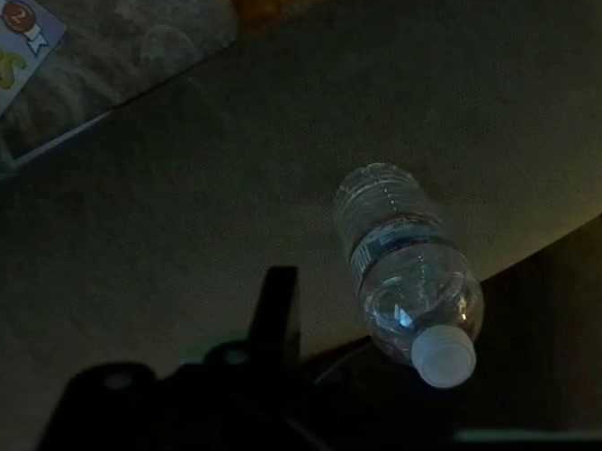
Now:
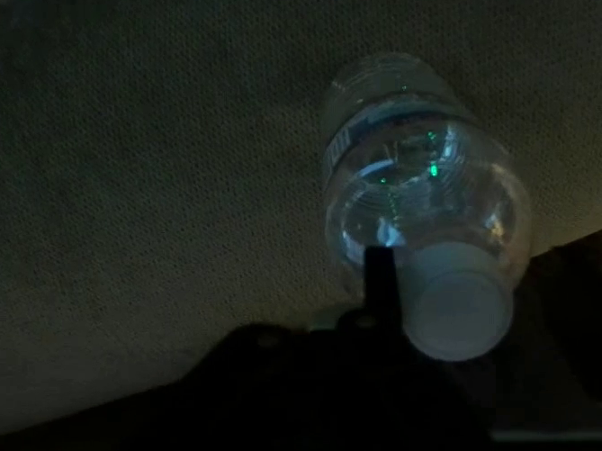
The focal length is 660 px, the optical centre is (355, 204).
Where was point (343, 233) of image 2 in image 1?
[374, 312]
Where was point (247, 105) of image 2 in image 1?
[279, 206]
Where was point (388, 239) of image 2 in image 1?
[401, 318]
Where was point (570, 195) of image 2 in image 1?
[511, 237]
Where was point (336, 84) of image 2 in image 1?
[341, 188]
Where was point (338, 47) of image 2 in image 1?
[340, 161]
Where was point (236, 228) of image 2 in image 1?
hidden
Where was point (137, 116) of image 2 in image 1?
[200, 222]
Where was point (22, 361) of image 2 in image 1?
hidden
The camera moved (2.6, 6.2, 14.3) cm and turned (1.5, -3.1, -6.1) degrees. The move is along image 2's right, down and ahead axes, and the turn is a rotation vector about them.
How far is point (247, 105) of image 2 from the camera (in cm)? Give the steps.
Same point in image 1: (279, 206)
Lens distortion: small
Without the rotation = (279, 206) rotated by (-1.5, 3.1, 6.1) degrees = (314, 217)
Shift in y = 217 - 105 = 112 px
Pixels from centre = 217 - 204 = 13 px
Depth = (focal length × move down - pixels from centre × move ahead) / shift = (660 × 6.2 - 13 × 14.3) / 112 = (4092 - 185.9) / 112 = 3906.1 / 112 = 34.9 cm
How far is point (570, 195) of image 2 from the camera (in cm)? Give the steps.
Same point in image 1: (511, 237)
Lens distortion: small
Without the rotation = (511, 237) rotated by (-1.5, 3.1, 6.1) degrees = (544, 274)
Shift in y = 274 - 195 = 79 px
Pixels from centre = 274 - 204 = 70 px
Depth = (focal length × move down - pixels from centre × move ahead) / shift = (660 × 6.2 - 70 × 14.3) / 79 = (4092 - 1001) / 79 = 3091 / 79 = 39.1 cm
